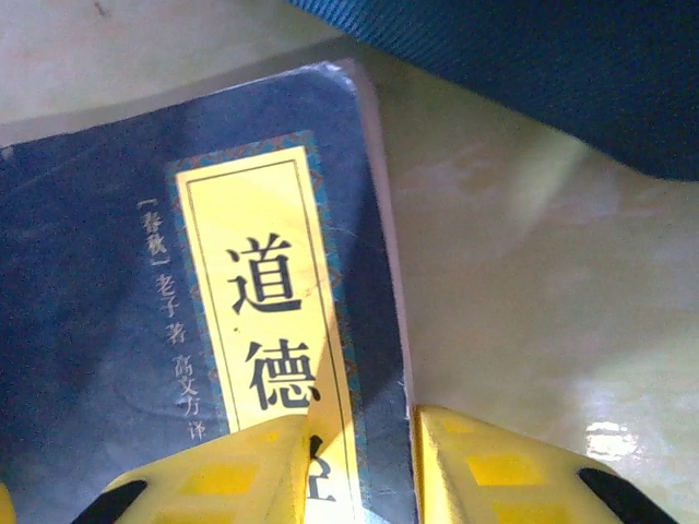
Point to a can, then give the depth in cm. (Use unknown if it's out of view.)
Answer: unknown
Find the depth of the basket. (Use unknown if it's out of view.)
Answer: unknown
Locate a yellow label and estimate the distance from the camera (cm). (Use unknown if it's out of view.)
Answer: (x=262, y=306), 8.9 cm
